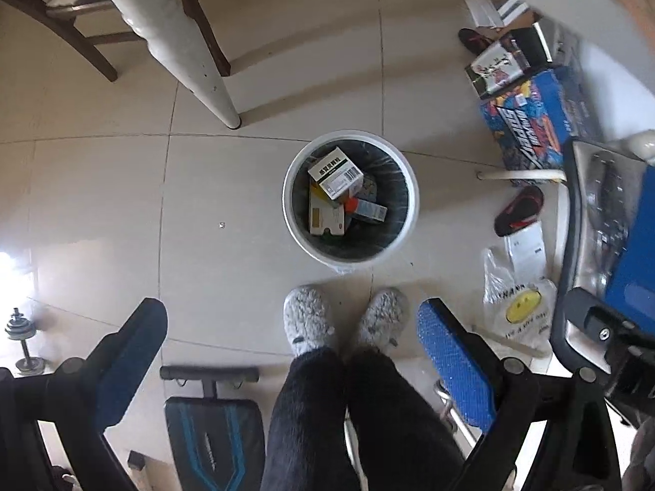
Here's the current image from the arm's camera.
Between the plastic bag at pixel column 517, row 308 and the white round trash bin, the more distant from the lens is the plastic bag.
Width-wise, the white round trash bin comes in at 0.248 meters.
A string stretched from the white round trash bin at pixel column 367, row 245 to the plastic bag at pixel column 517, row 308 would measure 0.566 meters.
